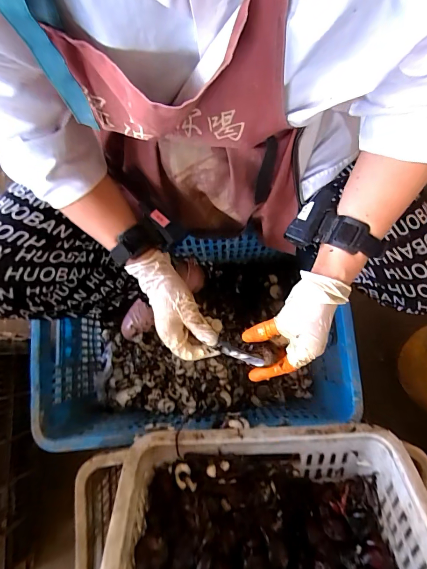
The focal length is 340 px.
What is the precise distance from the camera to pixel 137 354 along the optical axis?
75.0cm

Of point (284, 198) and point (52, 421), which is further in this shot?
point (52, 421)

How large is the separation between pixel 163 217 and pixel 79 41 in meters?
0.217

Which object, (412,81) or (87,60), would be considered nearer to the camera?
(87,60)

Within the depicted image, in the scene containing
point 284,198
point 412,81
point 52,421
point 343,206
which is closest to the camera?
point 412,81

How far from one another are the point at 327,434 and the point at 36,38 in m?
0.507

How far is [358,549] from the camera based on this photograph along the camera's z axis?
44.6 cm

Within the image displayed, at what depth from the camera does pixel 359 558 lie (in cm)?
43.6

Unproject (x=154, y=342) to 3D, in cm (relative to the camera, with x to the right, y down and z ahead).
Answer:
(-12.7, 12.5, 73.8)

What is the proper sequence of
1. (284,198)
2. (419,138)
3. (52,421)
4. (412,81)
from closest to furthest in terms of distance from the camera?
(412,81) → (419,138) → (284,198) → (52,421)

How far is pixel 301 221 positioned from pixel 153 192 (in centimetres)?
20.6

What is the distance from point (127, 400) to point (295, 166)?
21.89 inches

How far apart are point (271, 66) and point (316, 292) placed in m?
0.219

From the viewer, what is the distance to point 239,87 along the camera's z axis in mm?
286

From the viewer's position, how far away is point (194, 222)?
1.688 feet

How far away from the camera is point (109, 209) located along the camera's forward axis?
41.2 cm

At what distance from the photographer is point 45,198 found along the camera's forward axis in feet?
1.294

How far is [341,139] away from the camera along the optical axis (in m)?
0.492

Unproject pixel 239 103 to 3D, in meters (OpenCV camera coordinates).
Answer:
(0.023, -0.158, 0.300)

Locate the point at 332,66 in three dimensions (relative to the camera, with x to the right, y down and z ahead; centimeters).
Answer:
(9.6, -17.6, 27.6)

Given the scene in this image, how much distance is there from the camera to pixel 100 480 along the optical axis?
551 mm

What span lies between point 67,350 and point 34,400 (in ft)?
0.359

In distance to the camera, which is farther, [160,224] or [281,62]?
[160,224]
